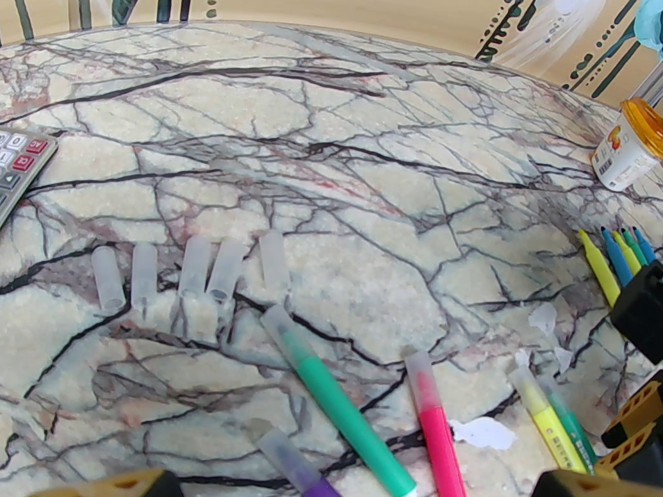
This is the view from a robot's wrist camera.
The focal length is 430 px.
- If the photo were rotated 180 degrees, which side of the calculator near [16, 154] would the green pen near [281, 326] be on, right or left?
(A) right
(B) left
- (B) left
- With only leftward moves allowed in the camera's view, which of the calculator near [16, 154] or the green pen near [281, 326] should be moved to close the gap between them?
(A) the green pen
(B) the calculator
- (A) the green pen
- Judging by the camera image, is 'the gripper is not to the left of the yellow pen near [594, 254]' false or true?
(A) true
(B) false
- (B) false
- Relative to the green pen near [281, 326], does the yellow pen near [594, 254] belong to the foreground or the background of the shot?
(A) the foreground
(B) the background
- (B) the background
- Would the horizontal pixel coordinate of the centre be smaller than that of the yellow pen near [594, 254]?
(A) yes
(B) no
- (A) yes
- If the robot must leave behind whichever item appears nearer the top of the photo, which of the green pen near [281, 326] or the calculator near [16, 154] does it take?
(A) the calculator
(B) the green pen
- (B) the green pen
